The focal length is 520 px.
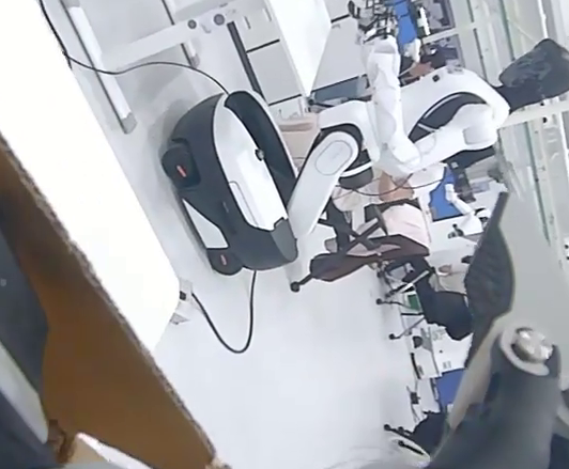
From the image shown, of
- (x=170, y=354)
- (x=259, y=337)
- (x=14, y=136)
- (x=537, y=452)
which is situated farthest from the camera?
(x=259, y=337)

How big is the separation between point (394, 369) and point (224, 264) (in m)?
2.855

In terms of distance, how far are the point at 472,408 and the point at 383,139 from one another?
165.8 cm

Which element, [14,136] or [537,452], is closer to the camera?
[537,452]

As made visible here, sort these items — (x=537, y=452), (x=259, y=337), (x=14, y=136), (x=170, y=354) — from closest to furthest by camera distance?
1. (x=537, y=452)
2. (x=14, y=136)
3. (x=170, y=354)
4. (x=259, y=337)

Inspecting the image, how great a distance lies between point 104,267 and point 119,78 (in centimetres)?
144.0

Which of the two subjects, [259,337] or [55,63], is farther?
[259,337]

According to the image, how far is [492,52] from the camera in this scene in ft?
19.963

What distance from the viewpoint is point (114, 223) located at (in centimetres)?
57.4

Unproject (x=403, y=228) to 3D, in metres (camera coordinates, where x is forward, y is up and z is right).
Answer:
(2.729, 0.039, 0.616)

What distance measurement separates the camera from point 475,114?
1.646 metres

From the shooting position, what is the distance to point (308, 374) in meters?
2.937

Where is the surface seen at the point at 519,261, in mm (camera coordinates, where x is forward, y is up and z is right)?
(101, -5, 44)

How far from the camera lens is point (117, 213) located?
0.581 m

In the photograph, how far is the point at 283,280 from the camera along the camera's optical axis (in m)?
2.870

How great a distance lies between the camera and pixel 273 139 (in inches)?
81.67

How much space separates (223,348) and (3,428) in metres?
2.129

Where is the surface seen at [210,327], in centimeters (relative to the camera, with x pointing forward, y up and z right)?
(206.0, -36.5, -29.2)

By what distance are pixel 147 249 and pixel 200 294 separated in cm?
143.1

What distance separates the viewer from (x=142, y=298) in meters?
0.595

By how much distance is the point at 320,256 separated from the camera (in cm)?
289.9

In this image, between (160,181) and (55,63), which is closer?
(55,63)

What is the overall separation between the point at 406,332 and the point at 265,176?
10.990 feet
